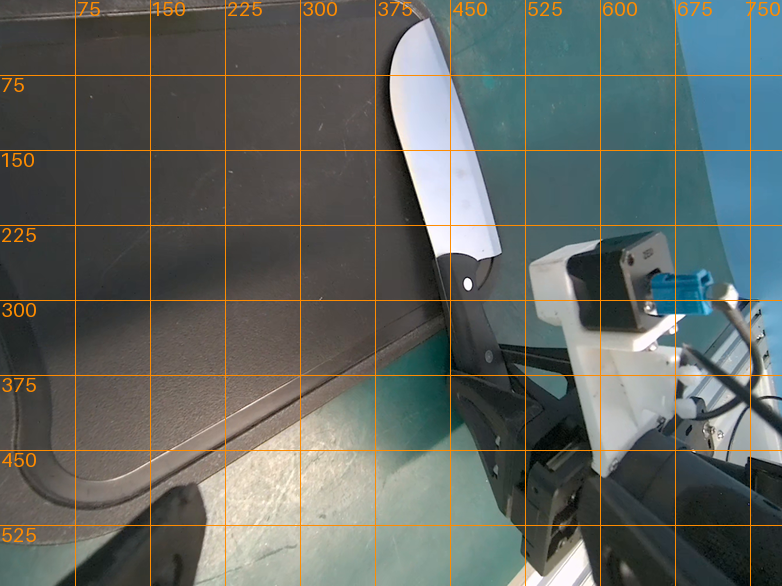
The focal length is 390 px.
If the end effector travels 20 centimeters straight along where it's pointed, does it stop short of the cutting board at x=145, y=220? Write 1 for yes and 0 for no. 0
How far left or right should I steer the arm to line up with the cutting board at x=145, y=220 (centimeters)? 11.1 centimeters left.
